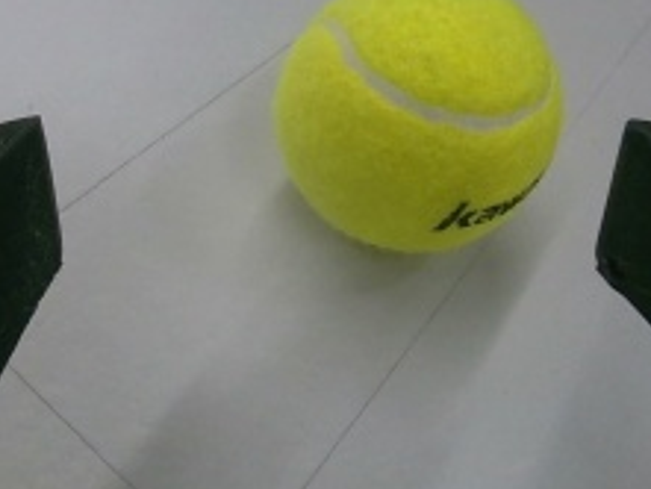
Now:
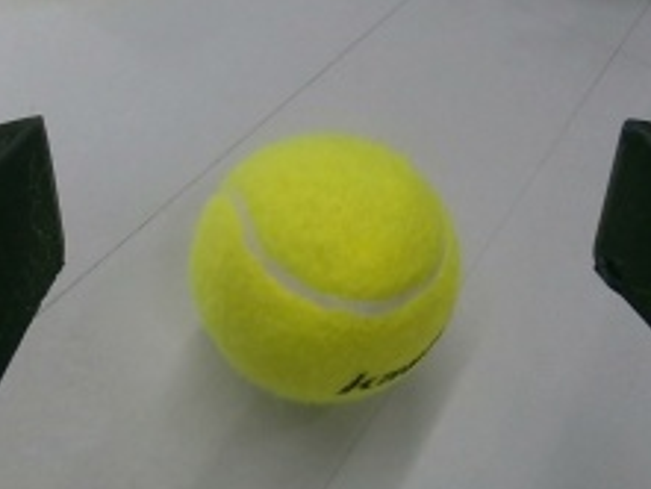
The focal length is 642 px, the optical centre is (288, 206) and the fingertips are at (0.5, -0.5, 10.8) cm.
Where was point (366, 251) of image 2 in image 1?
[476, 62]
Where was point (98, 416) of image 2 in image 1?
[176, 268]
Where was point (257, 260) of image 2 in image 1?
[358, 75]
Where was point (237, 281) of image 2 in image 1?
[335, 98]
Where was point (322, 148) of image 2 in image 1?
out of view
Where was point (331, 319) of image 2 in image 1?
[437, 133]
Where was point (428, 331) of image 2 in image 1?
[533, 163]
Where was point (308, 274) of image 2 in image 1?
[414, 84]
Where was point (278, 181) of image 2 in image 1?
out of view
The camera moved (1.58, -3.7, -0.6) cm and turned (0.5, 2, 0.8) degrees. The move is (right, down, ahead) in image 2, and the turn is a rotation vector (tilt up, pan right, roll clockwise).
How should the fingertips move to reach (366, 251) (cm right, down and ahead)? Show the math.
In image 1: (476, 62)
Lens distortion: small
Corrected for the turn = (476, 62) rotated by (-0.5, -2, -0.8) degrees = (450, 67)
Disparity in y = 67 - 251 = -184 px
Pixels from centre = 67 - 206 = -139 px
Depth = (focal length * move down - pixels from centre * move ahead) / disparity = (642 * (-3.7) - (-139) * (-0.6)) / (-184) = (-2375.4 - 83.4) / (-184) = -2458.8 / (-184) = 13.4 cm
Right of the camera = (x - centre x) * depth / focal length = (366 - 288) * 13.4 / 642 = 1.6 cm
Down from the camera = (y - centre y) * depth / focal length = (251 - 206) * 13.4 / 642 = 0.9 cm
From the fingertips = (right, down, depth) - fingertips = (1.6, 0.9, 13.4) - (0.5, -0.5, 10.8) = (1.1, 1.4, 2.6) cm
If I closed now, would that point be between the fingertips? no
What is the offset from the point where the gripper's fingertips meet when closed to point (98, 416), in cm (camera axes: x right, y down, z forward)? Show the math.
In image 1: (176, 268)
Lens distortion: small
Corrected for the turn = (176, 268) rotated by (-0.5, -2, -0.8) degrees = (154, 276)
Disparity in y = 276 - 416 = -140 px
Pixels from centre = 276 - 206 = 70 px
Depth = (focal length * move down - pixels from centre * move ahead) / disparity = (642 * (-3.7) - 70 * (-0.6)) / (-140) = (-2375.4 - (-42)) / (-140) = -2333.4 / (-140) = 16.7 cm
Right of the camera = (x - centre x) * depth / focal length = (98 - 288) * 16.7 / 642 = -4.9 cm
Down from the camera = (y - centre y) * depth / focal length = (416 - 206) * 16.7 / 642 = 5.5 cm
From the fingertips = (right, down, depth) - fingertips = (-4.9, 5.5, 16.7) - (0.5, -0.5, 10.8) = (-5.4, 6.0, 5.9) cm
If I closed now, would that point be between the fingertips? no
